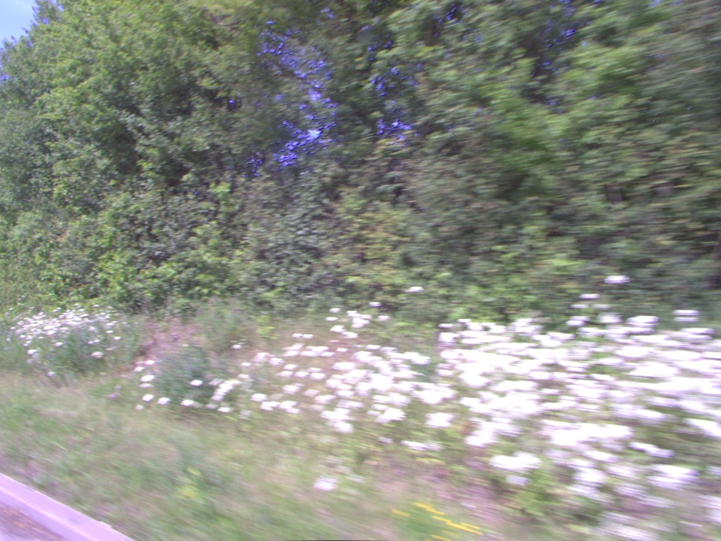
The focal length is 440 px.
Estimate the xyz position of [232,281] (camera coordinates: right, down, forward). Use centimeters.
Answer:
(-245, 21, 831)

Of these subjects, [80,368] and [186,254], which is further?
[186,254]

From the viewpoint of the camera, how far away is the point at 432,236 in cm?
599

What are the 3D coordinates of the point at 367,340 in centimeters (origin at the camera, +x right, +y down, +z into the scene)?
(10, 91, 599)

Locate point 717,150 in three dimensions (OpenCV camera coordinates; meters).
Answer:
(3.42, -1.11, 4.48)

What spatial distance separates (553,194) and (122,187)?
10.9 m

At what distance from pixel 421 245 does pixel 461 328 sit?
167 centimetres

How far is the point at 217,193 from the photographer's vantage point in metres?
8.49

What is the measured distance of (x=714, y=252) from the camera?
4.93 meters

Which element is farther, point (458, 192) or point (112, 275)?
point (112, 275)

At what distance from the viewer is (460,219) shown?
565cm

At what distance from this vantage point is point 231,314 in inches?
300

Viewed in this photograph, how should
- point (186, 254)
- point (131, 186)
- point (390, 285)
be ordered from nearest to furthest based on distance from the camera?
point (390, 285), point (186, 254), point (131, 186)

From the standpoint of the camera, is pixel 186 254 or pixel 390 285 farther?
pixel 186 254

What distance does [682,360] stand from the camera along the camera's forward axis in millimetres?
3349

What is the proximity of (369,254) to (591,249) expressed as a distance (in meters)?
2.88

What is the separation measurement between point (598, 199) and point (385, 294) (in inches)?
111

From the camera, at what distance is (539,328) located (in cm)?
440

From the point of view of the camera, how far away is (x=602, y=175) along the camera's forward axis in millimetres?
4914

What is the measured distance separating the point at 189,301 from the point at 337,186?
12.3ft

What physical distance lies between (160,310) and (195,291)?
4.36 ft

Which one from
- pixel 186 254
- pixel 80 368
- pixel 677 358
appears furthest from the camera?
pixel 186 254

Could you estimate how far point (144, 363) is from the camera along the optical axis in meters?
7.34
